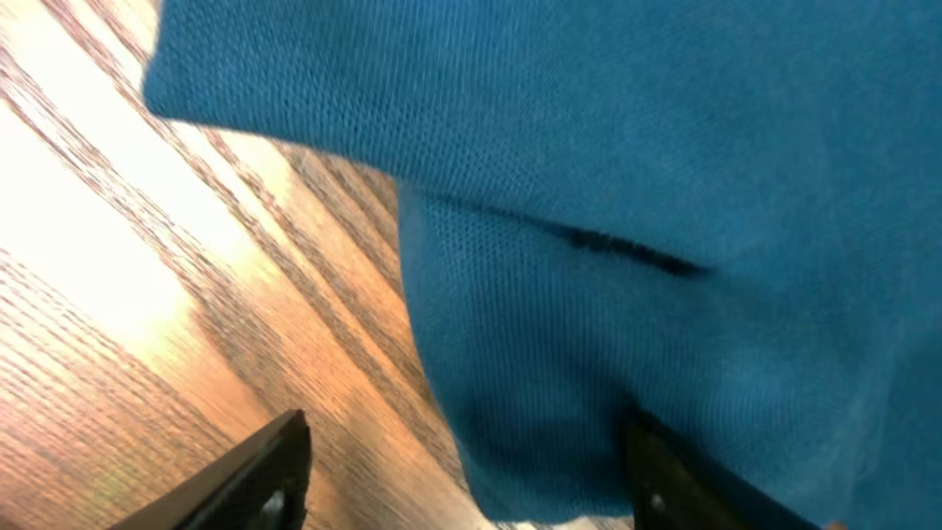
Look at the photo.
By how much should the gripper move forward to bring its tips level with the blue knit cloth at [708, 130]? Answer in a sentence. In the pointing direction, the distance still to close between the jaws and the blue knit cloth at [708, 130] is 0.015 meters.
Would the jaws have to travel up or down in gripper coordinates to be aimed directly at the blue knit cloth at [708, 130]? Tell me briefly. The gripper should go up.
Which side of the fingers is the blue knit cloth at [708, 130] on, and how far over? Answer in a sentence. I need to move sideways to line up with the blue knit cloth at [708, 130], and the move is 0.042 meters to the right.
